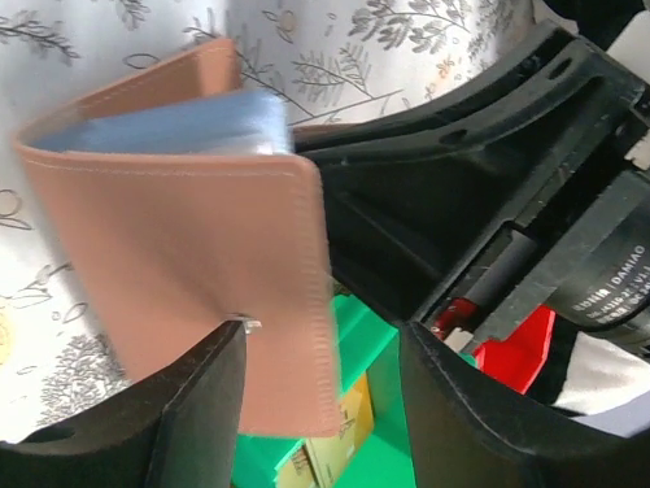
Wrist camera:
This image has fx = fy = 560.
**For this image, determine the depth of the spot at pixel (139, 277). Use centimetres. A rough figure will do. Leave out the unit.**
15

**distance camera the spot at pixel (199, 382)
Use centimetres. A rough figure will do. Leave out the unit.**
10

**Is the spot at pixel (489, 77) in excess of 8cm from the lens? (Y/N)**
Y.

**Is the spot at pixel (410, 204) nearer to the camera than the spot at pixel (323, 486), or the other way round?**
spot at pixel (410, 204)

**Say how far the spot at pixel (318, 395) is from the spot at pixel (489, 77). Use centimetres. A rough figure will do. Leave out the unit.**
12

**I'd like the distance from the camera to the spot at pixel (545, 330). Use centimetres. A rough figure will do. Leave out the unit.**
40

